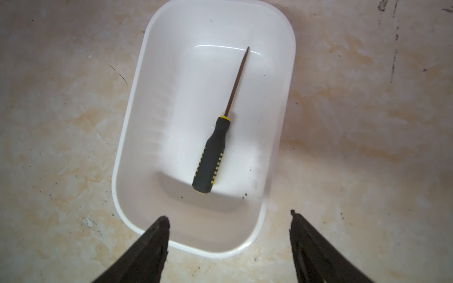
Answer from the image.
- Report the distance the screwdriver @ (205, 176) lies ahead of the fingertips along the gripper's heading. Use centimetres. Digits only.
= 8.7
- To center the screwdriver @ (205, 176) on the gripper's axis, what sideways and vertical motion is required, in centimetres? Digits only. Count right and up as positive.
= (-2.4, -3.5)
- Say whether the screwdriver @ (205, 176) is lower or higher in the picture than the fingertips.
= higher
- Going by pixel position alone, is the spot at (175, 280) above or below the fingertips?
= below
